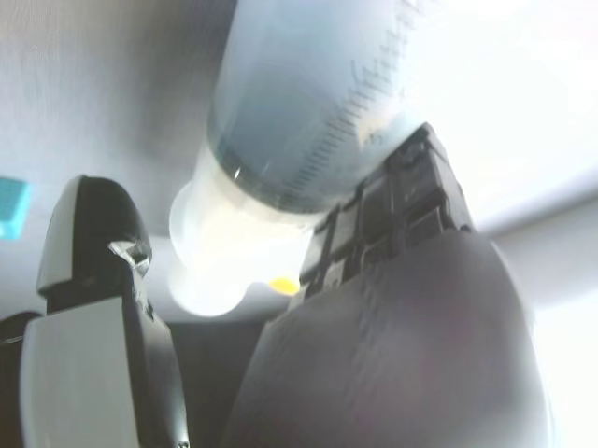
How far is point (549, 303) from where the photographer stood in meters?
0.344

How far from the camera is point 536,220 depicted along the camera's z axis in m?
0.369

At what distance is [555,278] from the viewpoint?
1.132 ft

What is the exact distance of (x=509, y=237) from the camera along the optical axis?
390 millimetres

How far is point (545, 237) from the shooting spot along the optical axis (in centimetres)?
36.1

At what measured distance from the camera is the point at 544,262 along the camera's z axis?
0.356 meters
